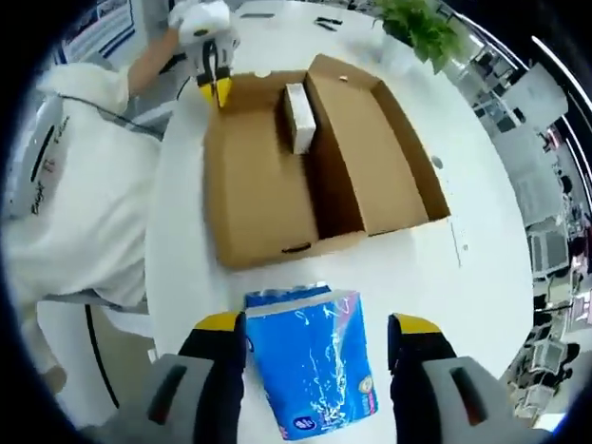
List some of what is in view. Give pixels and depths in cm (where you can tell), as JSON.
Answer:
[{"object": "smooth white table", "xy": [485, 251]}, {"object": "small white carton", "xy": [297, 116], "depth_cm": 26.6}, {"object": "brown cardboard box", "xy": [276, 184], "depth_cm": 29.9}, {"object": "blue pack", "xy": [316, 370], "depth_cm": 12.2}, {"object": "green plant", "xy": [418, 18]}]

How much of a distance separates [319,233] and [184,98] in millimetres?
421

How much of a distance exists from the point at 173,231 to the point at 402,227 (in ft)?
1.07

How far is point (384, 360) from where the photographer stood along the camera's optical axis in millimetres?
237

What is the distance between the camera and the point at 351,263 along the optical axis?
0.924 feet

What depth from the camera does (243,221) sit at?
0.907 ft

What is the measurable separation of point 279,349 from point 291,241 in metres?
0.17

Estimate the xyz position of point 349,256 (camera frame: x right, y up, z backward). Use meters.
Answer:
(0.078, -0.050, -0.285)

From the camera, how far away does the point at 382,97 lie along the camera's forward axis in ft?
1.03

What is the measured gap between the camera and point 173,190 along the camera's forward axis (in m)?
0.28

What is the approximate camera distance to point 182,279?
24.4 centimetres

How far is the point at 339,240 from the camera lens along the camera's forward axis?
7.63 inches

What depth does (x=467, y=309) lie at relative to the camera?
0.28 m

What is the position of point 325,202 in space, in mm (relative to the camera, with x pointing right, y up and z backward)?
(43, 28, -291)

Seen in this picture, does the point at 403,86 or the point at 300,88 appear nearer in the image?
the point at 300,88

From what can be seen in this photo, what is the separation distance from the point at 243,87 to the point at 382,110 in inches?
10.28

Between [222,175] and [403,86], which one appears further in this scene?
[403,86]

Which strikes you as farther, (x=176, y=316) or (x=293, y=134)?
(x=293, y=134)
